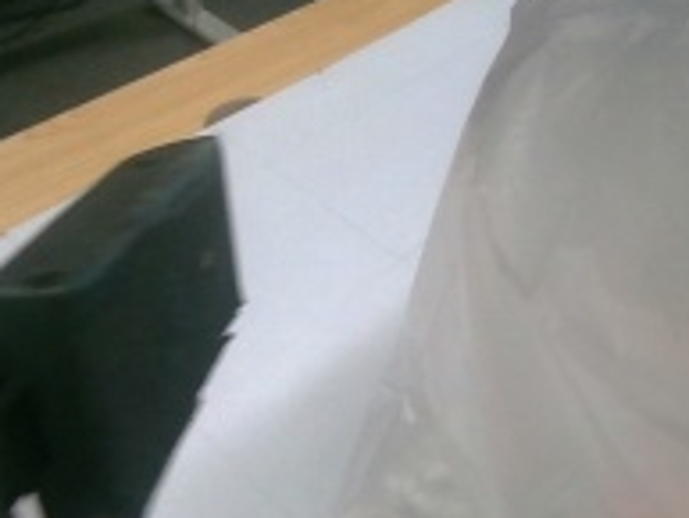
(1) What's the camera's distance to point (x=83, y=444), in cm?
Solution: about 8.1 cm
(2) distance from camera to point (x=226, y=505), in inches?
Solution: about 11.6 in
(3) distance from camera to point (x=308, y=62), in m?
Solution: about 0.520 m
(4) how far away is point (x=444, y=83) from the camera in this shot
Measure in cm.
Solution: about 47.2 cm
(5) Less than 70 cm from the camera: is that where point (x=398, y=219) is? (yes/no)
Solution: yes
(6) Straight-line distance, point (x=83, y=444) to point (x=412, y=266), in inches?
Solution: about 11.6 in
